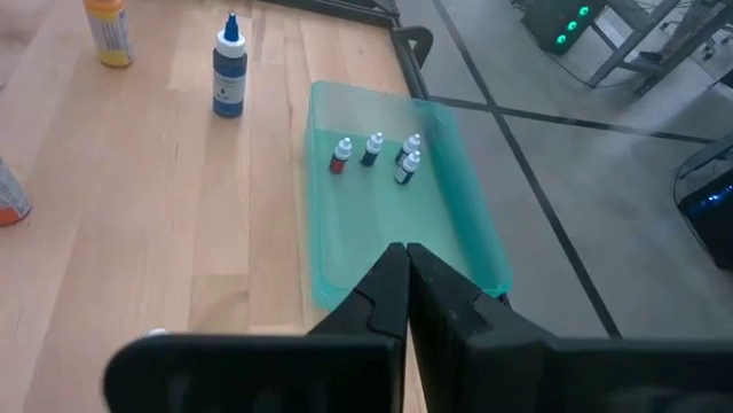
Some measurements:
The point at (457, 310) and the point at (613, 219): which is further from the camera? The point at (613, 219)
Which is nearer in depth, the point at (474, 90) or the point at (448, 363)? The point at (448, 363)
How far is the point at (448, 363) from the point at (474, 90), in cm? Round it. 263 cm
